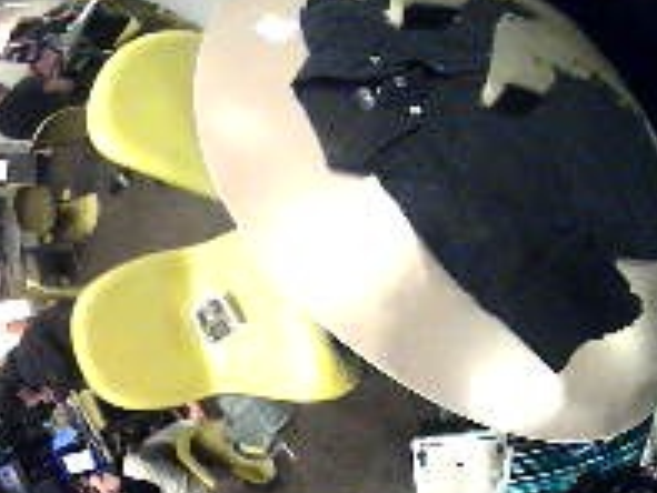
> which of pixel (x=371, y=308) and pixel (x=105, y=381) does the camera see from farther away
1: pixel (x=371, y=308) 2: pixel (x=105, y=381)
2
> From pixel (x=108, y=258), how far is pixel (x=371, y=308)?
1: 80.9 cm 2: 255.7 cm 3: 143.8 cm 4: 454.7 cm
2
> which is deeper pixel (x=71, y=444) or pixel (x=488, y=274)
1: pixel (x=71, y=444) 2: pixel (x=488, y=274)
1
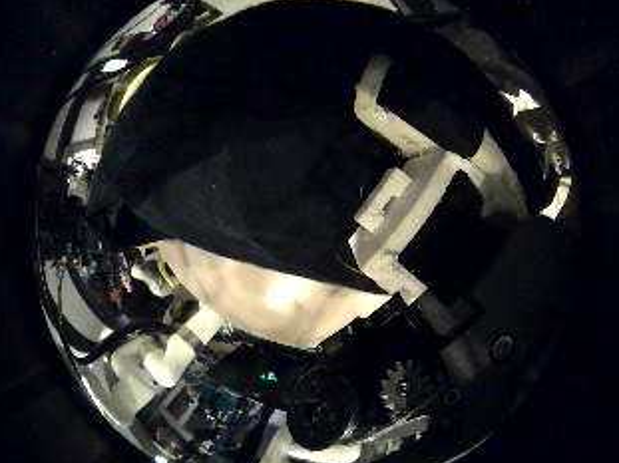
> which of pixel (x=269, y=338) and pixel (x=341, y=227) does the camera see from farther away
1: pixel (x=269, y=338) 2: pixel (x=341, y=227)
1
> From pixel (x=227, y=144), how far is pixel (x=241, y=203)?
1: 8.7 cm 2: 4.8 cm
1
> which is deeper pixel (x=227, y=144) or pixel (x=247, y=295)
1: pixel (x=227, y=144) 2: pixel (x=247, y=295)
2
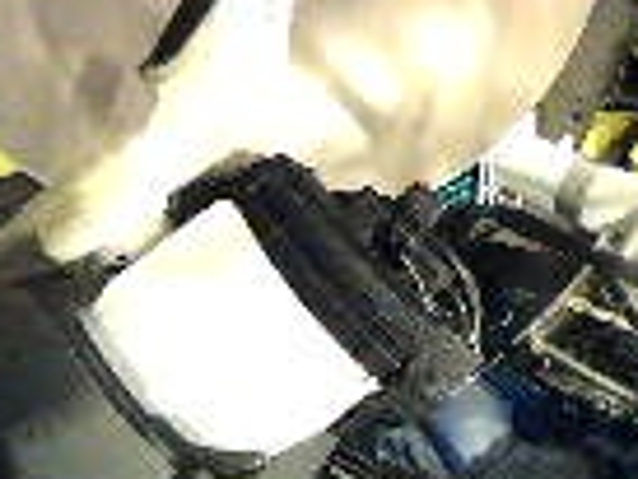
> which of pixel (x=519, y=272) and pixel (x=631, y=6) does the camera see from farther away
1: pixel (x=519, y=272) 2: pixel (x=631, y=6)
2
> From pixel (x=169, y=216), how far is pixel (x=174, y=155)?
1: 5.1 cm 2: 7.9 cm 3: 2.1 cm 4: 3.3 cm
1
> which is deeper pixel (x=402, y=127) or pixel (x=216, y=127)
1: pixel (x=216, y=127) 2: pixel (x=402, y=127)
2
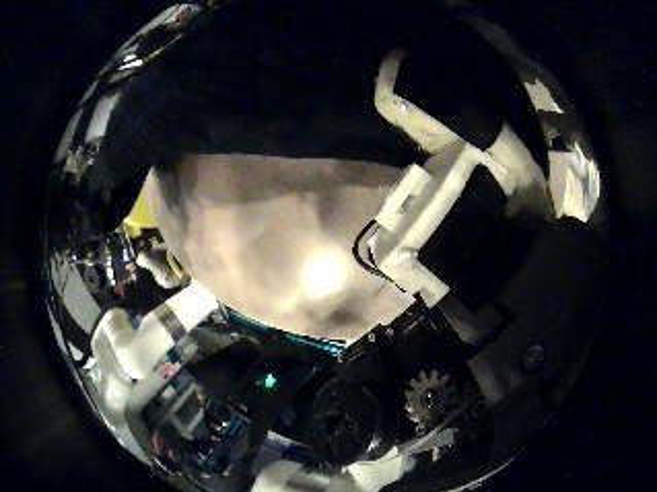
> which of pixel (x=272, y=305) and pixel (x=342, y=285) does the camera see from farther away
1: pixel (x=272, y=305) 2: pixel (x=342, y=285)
1
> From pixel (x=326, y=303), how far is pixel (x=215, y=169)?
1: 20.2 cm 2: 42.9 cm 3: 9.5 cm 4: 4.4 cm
1
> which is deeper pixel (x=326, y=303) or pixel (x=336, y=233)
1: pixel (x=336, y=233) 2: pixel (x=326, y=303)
2
